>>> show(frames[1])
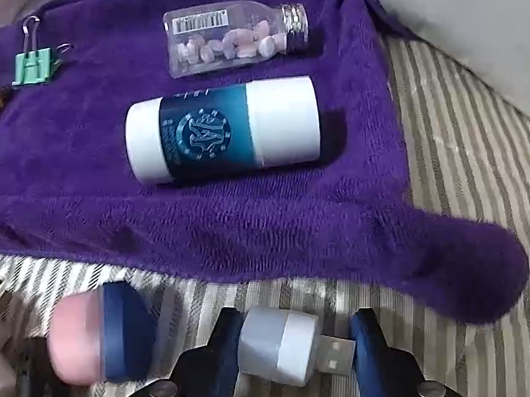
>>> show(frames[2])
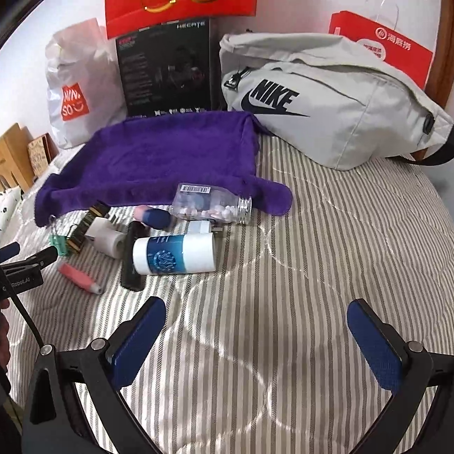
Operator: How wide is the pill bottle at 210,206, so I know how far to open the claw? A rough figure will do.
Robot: That'd be about 0.04 metres.
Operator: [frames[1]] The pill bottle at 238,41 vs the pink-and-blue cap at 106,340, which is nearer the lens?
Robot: The pink-and-blue cap is closer.
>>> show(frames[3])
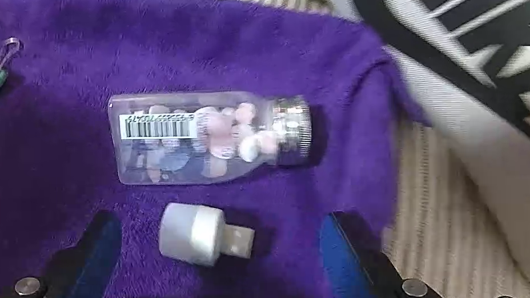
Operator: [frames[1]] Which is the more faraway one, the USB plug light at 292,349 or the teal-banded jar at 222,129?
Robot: That's the teal-banded jar.
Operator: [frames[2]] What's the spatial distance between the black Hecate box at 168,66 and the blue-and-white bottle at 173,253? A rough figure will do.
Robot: It comes to 0.40 metres.
